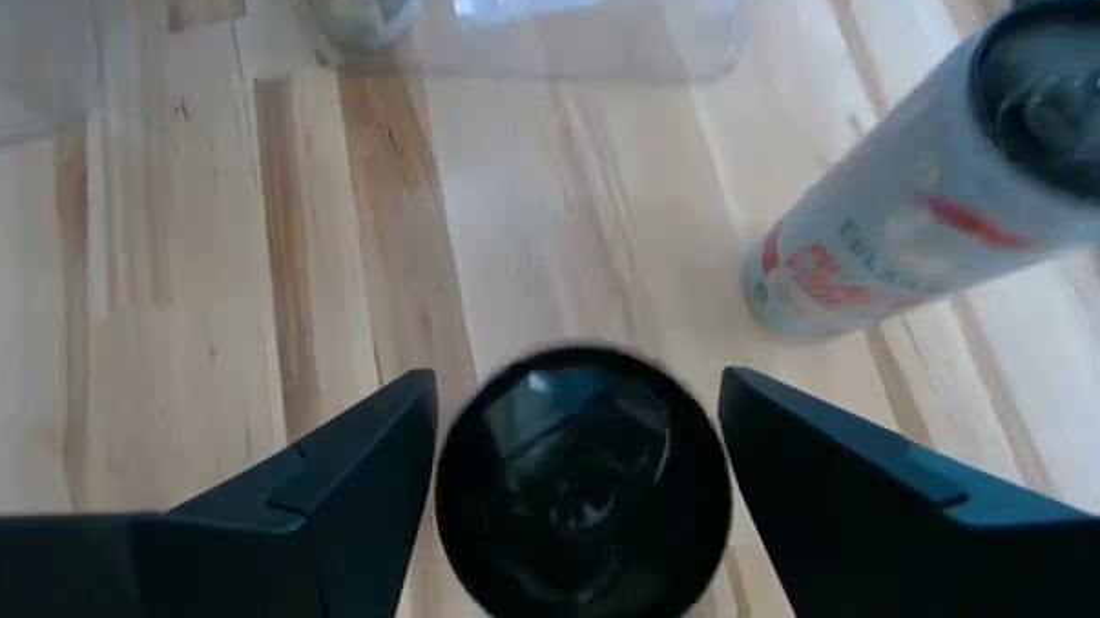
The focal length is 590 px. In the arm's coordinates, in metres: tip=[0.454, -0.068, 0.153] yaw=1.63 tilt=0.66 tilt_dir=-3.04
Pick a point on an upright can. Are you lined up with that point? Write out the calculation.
Upright can: pixel (586, 478)
Going straight down, the gripper lands at: (586, 393)
Error right in the image: about 0.000 m
Error up in the image: about -0.015 m
Image right, in the arm's axes = (cos(yaw), sin(yaw)) = (cos(1.63), sin(1.63)) = (-0.059, 0.998)
Image up, in the arm's axes = (-sin(yaw), cos(yaw)) = (-0.998, -0.059)
Move = error right * image right + error up * image up = 0.000 * (-0.059, 0.998) + (-0.015) * (-0.998, -0.059) = (0.015, 0.001) m
New position = tip + move = (0.454, -0.068) + (0.015, 0.001) = (0.469, -0.067) m
Distance to move = sqrt(0.015^2 + 0.001^2) = 0.015 m
Lined up (within 0.02 m)? 0.015 < 0.02, so yes
